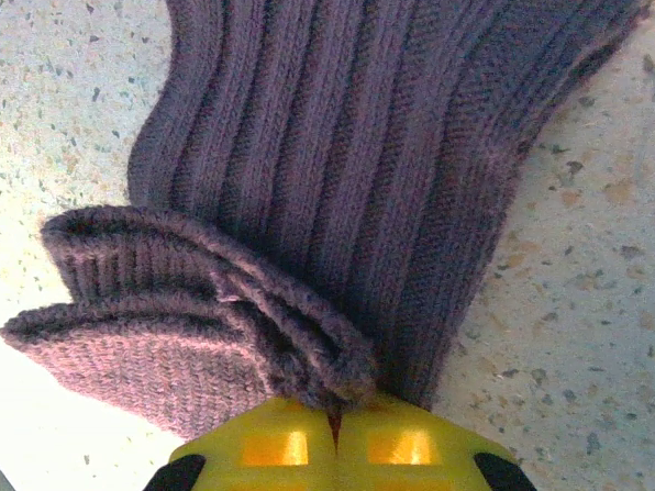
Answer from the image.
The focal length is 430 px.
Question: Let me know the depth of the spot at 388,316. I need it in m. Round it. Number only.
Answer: 0.08

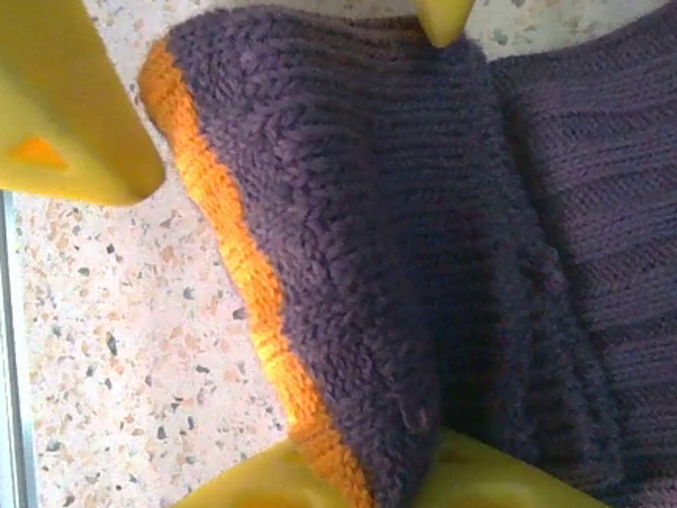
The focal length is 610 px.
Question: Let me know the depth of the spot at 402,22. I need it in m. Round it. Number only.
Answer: 0.08

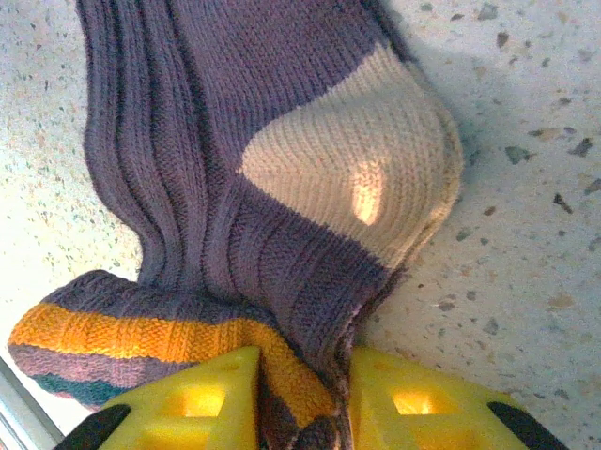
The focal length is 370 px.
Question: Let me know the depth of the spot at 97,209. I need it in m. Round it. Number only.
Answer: 0.14

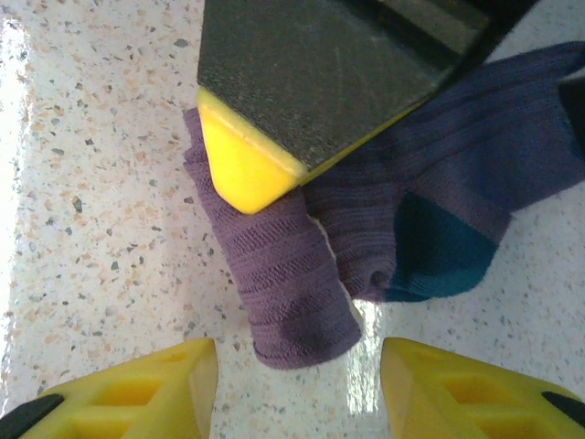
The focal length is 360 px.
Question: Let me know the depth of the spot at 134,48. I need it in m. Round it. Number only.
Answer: 0.13

